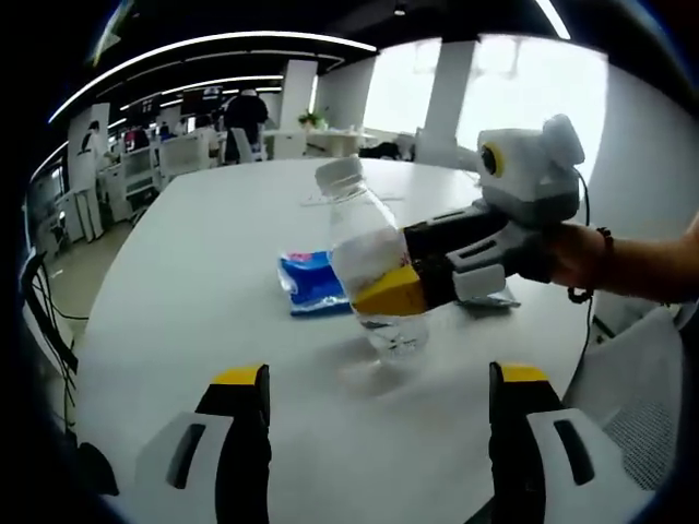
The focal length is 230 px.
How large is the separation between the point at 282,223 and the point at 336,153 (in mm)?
3621

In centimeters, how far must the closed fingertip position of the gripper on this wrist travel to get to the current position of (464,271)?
7.4

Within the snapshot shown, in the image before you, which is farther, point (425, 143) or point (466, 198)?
point (425, 143)

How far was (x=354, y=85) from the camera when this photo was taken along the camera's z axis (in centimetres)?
389.2

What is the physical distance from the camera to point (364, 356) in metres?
0.217

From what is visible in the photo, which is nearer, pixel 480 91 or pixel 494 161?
pixel 494 161

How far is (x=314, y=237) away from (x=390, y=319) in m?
0.267

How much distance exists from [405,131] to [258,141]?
2.275m

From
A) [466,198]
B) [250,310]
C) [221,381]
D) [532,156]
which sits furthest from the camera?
[466,198]

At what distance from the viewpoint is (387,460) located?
13.5cm

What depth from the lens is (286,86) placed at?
3936 mm

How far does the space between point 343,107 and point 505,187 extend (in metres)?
5.630

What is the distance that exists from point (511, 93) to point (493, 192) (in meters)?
2.836

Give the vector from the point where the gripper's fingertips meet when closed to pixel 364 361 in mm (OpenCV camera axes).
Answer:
(-6, 40, 87)

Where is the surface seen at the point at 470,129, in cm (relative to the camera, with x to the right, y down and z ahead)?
(119.8, -172.4, 232.8)

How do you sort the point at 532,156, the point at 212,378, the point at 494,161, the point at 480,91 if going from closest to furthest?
1. the point at 532,156
2. the point at 494,161
3. the point at 212,378
4. the point at 480,91

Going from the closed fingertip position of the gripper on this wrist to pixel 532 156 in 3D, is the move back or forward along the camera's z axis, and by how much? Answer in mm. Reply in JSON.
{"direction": "back", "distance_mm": 19}

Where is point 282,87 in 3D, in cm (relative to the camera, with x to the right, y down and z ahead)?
(-216.8, -428.2, 394.9)

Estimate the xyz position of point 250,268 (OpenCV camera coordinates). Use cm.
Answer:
(-17.3, 0.0, 29.4)

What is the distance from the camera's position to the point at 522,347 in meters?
0.246

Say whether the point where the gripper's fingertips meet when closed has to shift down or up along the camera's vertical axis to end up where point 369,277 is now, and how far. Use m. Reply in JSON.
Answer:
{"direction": "up", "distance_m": 0.044}

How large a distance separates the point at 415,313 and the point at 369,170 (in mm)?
841

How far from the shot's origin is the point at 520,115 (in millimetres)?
1726

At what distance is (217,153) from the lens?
6.548 feet

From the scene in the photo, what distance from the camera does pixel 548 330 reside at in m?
0.279

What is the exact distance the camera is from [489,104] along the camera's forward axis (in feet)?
6.468

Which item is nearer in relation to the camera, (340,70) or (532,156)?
(532,156)
